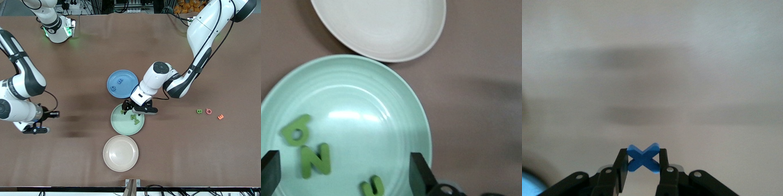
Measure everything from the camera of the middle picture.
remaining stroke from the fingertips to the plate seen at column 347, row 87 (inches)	3.9
